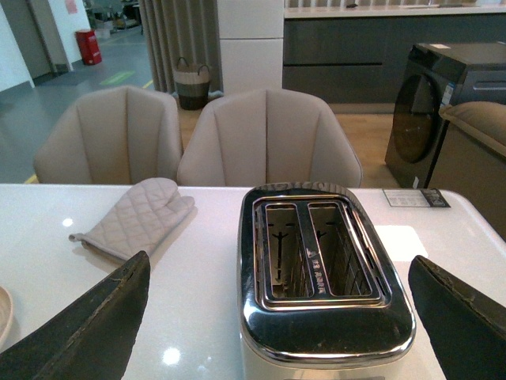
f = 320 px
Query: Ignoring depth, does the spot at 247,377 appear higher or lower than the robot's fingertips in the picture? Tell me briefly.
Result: In the picture, the spot at 247,377 appears lower than the robot's fingertips.
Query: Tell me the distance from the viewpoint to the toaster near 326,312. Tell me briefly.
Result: Estimated at 26.6 centimetres.
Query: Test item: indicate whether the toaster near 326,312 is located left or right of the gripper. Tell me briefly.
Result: Right for the toaster near 326,312.
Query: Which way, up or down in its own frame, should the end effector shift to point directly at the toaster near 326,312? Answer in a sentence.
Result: Move down.
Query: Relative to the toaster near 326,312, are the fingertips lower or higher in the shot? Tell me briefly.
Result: The fingertips are higher in the shot.
